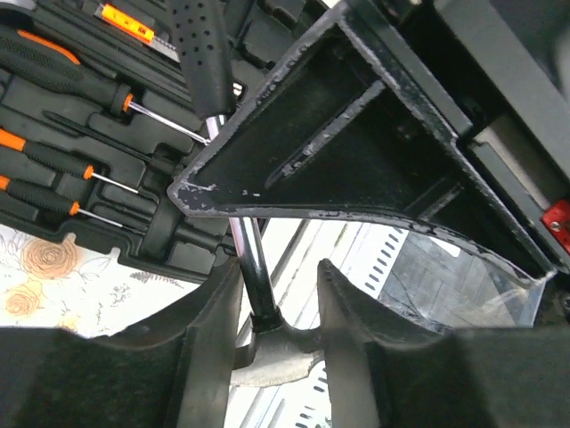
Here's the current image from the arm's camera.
**Question:** Quick sanity check: the hammer at (248, 259) more than 30 centimetres out from the camera?
**Answer:** no

